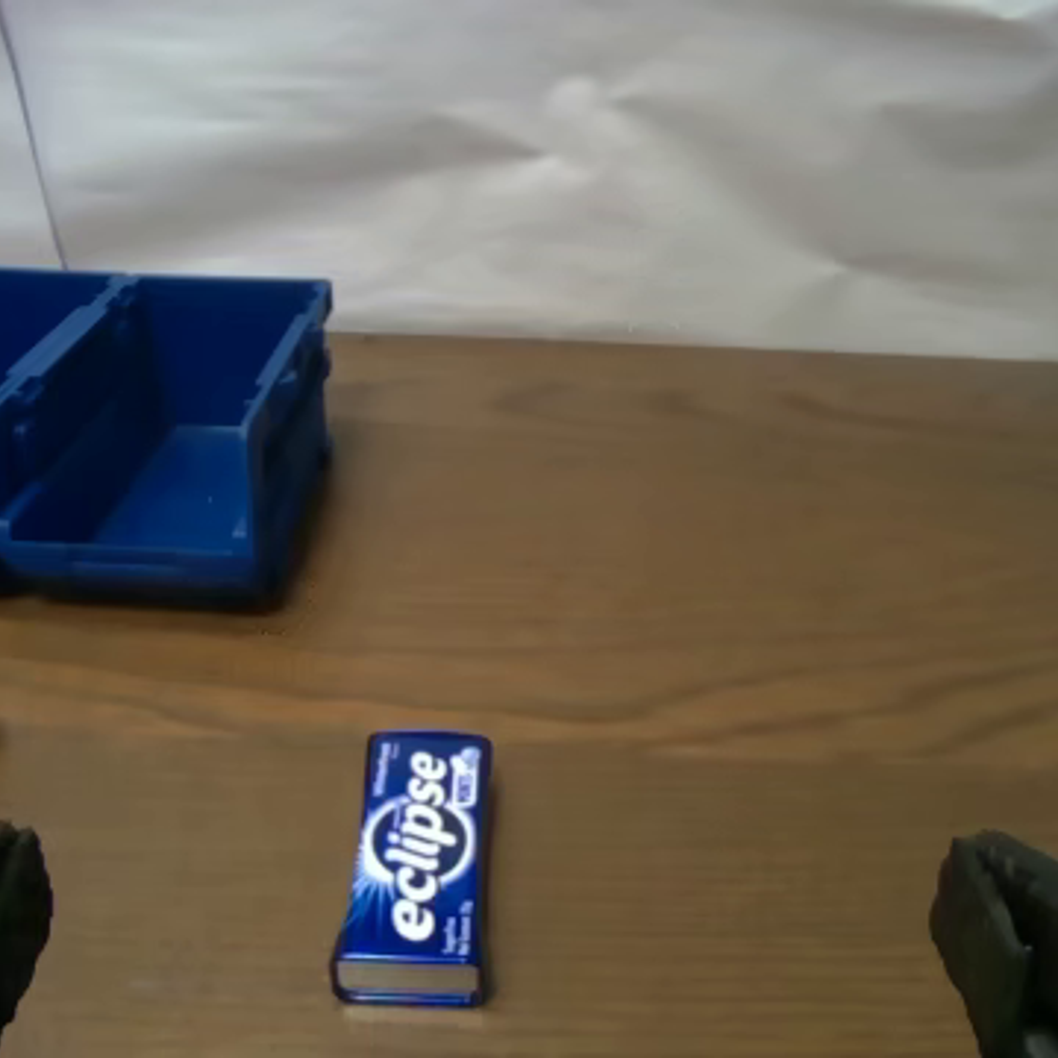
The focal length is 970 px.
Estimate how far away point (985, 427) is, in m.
0.529
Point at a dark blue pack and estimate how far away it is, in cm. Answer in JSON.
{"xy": [409, 944], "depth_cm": 24.3}
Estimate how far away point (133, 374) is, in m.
0.448
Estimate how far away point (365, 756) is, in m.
0.320
